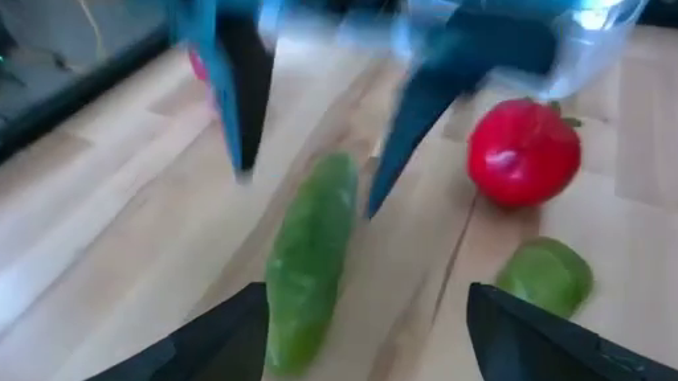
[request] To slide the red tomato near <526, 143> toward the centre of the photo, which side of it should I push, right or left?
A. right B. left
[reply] A
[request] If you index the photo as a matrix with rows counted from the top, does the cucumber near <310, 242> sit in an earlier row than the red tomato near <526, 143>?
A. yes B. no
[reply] B
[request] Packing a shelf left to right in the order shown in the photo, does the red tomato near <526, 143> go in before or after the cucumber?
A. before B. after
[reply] B
